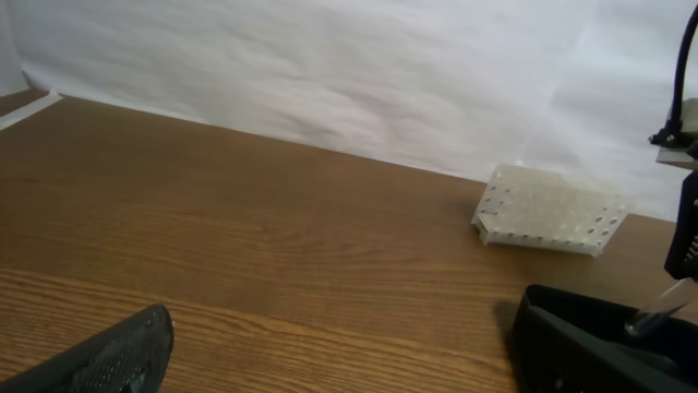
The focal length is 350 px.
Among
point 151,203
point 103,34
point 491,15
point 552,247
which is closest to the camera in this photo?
point 151,203

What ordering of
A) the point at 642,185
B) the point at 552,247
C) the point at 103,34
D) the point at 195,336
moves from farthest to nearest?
1. the point at 642,185
2. the point at 103,34
3. the point at 552,247
4. the point at 195,336

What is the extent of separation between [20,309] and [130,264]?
0.263 ft

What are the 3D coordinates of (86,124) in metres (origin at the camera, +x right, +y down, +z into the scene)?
(-0.396, -0.113, 0.545)

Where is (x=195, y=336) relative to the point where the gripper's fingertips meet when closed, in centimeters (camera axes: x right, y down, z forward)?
(-11.5, 7.4, 18.1)

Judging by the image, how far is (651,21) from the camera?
0.503 m

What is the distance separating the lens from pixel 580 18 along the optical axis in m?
0.507

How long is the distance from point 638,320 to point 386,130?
1.366 feet

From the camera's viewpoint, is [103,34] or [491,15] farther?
[103,34]

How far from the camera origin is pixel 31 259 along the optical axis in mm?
312

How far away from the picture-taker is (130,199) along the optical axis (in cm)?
41.0

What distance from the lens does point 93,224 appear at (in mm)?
363

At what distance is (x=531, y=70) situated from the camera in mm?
547

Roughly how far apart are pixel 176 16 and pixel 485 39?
479 millimetres

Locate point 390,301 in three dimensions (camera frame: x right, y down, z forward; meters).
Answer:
(0.049, 0.103, 0.349)

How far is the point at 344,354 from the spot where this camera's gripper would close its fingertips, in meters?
0.214

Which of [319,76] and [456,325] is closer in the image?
[456,325]

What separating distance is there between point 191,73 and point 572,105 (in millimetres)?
629

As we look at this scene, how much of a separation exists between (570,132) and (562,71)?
4.21 inches

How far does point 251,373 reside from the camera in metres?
0.261

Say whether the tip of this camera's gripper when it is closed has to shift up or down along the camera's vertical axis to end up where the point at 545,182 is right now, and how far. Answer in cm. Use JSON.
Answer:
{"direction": "up", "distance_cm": 5.4}

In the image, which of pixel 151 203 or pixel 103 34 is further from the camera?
pixel 103 34

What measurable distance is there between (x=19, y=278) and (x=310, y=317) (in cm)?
24.5

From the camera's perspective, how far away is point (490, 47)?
534 mm

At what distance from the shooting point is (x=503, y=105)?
0.575 metres

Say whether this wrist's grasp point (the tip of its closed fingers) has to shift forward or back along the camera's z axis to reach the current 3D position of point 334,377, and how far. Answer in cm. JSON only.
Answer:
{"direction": "forward", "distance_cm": 17.4}

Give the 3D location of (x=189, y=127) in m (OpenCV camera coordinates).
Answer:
(-0.262, -0.121, 0.607)
